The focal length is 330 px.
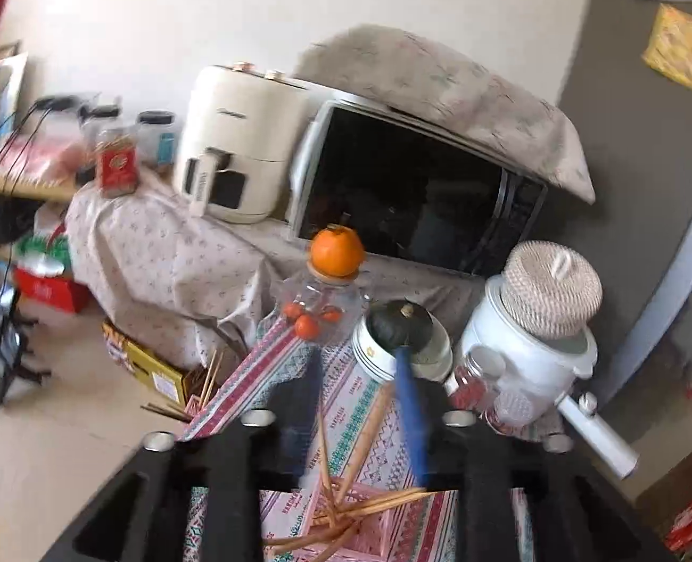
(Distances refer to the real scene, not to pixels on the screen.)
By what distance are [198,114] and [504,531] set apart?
26.11 inches

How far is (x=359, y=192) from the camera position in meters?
0.54

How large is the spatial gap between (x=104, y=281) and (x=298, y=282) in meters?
0.44

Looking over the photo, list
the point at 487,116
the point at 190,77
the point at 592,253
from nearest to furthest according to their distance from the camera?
the point at 487,116, the point at 592,253, the point at 190,77

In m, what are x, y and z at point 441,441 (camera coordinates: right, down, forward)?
(0.023, 0.039, 0.070)

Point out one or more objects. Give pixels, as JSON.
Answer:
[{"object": "thin wooden chopstick", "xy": [367, 440]}, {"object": "pink plastic basket", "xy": [362, 530]}]

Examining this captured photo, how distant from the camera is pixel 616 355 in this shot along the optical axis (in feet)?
1.56

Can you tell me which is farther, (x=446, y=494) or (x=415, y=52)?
(x=415, y=52)

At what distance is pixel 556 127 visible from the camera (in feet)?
1.52

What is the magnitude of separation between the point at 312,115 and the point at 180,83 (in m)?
0.41

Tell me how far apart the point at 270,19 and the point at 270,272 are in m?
0.62

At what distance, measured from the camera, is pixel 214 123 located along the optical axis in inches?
20.00

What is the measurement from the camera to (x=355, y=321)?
59.7 centimetres

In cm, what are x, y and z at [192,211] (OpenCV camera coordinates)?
(-27.7, -12.4, 53.6)

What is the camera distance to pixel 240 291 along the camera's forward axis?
0.62 meters

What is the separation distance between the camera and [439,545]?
292mm

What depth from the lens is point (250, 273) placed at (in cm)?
59.9

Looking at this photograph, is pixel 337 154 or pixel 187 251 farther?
pixel 187 251
